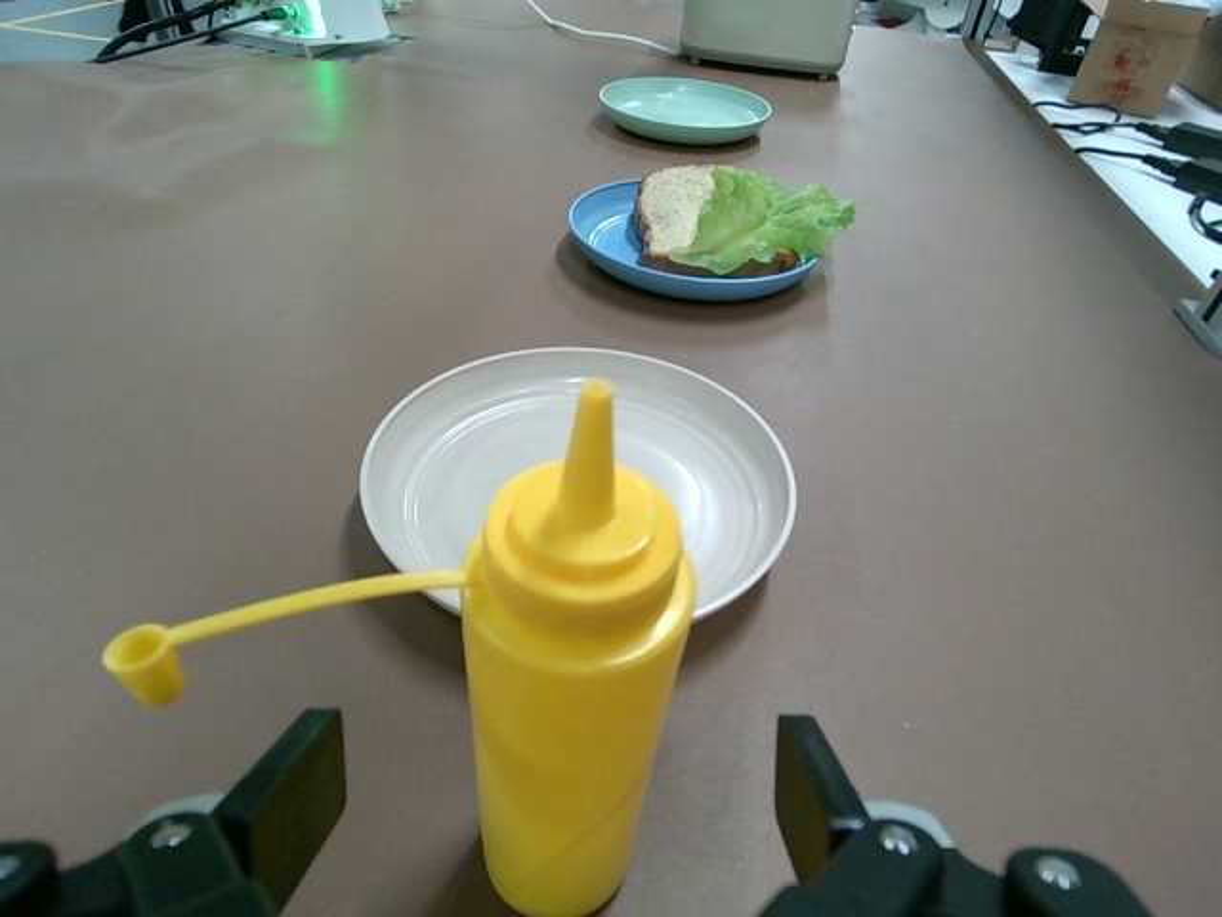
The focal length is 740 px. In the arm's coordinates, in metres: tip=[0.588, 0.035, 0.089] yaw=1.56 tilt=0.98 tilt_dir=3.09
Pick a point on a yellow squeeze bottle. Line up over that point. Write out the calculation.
Yellow squeeze bottle: pixel (575, 660)
Going straight down, the gripper lands at: (567, 730)
Offset right in the picture ~ 0.001 m
Offset up in the picture ~ -0.010 m (measured parallel to the ground, though from here the point appears above the landing spot)
Picture right, in the arm's axes = (cos(yaw), sin(yaw)) = (cos(1.56), sin(1.56)) = (0.011, 1.000)
Picture up, in the arm's axes = (-sin(yaw), cos(yaw)) = (-1.000, 0.011)
Move = offset right * picture right + offset up * picture up = 0.001 * (0.011, 1.000) + (-0.010) * (-1.000, 0.011) = (0.010, 0.001) m
Target = tip + move = (0.588, 0.035) + (0.010, 0.001) = (0.598, 0.036) m
Length of the move = sqrt(0.010**2 + 0.001**2) = 0.010 m
Already lined up (within 0.02 m)? 0.010 < 0.02, so yes
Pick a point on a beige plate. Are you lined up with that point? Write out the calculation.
Beige plate: pixel (736, 478)
Going straight down, the gripper lands at: (567, 730)
Offset right in the picture ~ 0.077 m
Offset up in the picture ~ 0.183 m
Picture right, in the arm's axes = (cos(yaw), sin(yaw)) = (cos(1.56), sin(1.56)) = (0.011, 1.000)
Picture up, in the arm's axes = (-sin(yaw), cos(yaw)) = (-1.000, 0.011)
Move = offset right * picture right + offset up * picture up = 0.077 * (0.011, 1.000) + 0.183 * (-1.000, 0.011) = (-0.182, 0.079) m
Target = tip + move = (0.588, 0.035) + (-0.182, 0.079) = (0.406, 0.114) m
Length of the move = sqrt((-0.182)**2 + 0.079**2) = 0.198 m
Lined up (within 0.02 m)? 0.198 >= 0.02, so no
